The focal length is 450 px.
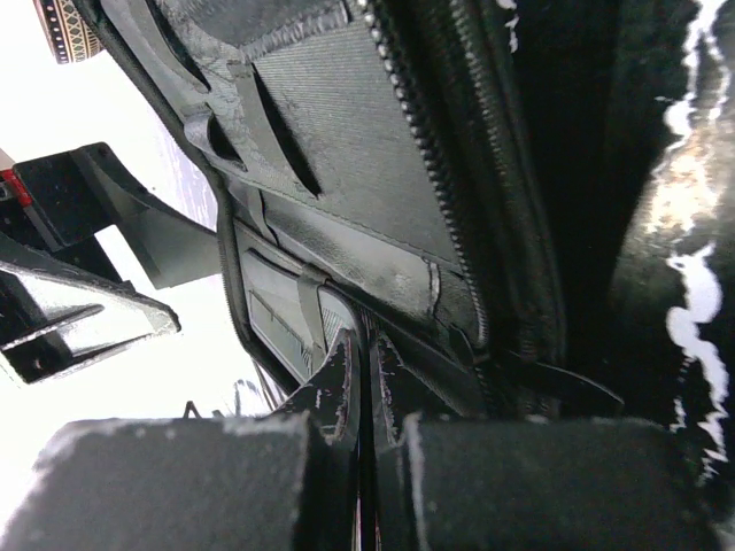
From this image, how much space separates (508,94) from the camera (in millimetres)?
60

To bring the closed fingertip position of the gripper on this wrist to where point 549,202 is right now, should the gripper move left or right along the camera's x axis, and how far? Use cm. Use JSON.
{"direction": "right", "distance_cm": 3.7}

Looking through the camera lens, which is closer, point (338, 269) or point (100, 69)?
point (338, 269)

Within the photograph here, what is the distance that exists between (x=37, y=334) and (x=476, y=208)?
8.74 inches

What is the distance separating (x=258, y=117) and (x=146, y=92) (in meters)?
0.128

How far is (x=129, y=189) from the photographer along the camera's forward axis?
0.272m

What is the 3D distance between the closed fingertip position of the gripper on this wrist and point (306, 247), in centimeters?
5.0

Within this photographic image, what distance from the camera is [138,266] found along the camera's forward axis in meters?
0.301

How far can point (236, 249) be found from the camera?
260 mm

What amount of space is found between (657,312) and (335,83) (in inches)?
2.87

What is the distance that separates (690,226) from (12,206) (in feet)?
0.977

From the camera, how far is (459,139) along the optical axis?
0.065 m

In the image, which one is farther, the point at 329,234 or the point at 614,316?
the point at 329,234

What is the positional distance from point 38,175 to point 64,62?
0.184 metres

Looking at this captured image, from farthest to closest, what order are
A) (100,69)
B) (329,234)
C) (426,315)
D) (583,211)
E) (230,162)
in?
(100,69)
(230,162)
(329,234)
(426,315)
(583,211)

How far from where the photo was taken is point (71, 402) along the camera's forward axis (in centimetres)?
73.4

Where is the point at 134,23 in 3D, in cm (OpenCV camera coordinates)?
(-8.9, -9.6, 16.7)

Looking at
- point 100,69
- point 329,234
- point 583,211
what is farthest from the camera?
point 100,69

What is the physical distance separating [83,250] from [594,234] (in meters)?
0.285

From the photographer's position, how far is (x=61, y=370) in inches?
8.43

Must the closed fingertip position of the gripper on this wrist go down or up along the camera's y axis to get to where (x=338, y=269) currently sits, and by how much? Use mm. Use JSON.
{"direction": "up", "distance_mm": 23}

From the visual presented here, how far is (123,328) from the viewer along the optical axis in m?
0.208

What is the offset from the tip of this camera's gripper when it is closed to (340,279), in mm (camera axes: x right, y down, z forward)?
(-10, -20, 16)

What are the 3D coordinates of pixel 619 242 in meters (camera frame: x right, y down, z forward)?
(0.044, -0.007, 0.080)

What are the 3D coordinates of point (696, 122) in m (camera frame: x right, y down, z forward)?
(0.047, -0.023, 0.065)

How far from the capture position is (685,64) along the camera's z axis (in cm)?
6.4

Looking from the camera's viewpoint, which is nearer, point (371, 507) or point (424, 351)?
point (371, 507)
